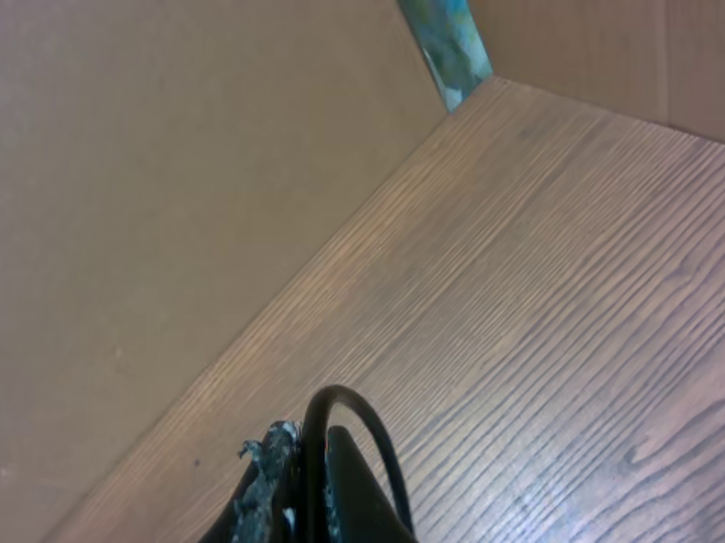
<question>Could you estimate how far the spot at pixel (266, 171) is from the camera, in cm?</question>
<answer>51.5 cm</answer>
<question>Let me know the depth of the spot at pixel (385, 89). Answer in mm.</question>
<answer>544 mm</answer>
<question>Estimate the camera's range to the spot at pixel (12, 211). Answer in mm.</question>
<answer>397 mm</answer>
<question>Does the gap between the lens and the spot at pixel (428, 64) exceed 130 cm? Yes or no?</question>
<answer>no</answer>
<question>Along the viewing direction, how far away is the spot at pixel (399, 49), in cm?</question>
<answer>52.9 cm</answer>
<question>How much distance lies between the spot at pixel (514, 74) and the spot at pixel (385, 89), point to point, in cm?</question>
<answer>15.4 cm</answer>
